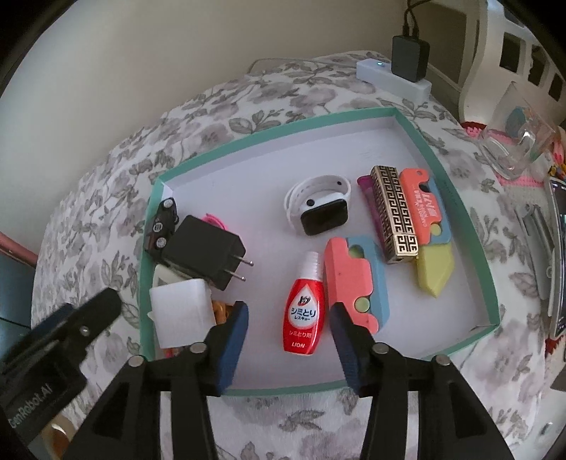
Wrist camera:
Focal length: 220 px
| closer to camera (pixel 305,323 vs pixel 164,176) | Pixel 305,323. |
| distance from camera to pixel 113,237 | 26 centimeters. |
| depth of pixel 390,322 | 14 centimeters. |
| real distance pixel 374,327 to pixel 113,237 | 36 centimeters. |
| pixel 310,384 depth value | 14 centimeters. |
